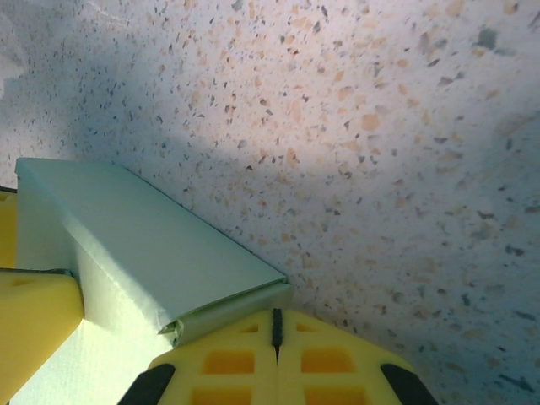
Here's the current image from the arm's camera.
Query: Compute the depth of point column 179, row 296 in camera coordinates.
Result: Point column 179, row 296 has a depth from the camera of 7.6 cm.
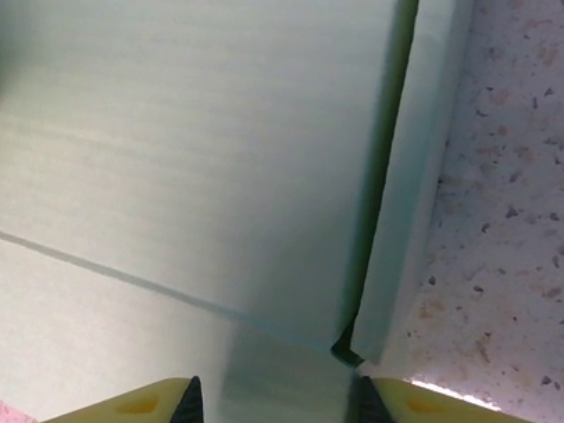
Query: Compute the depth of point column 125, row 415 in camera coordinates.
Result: Point column 125, row 415 has a depth from the camera of 7.5 cm.
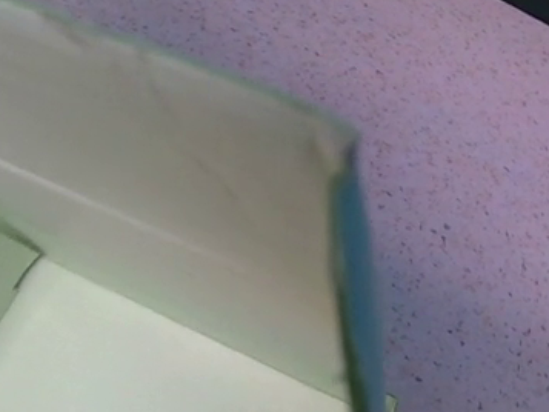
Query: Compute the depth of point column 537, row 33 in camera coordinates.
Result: Point column 537, row 33 has a depth from the camera of 47.0 cm.
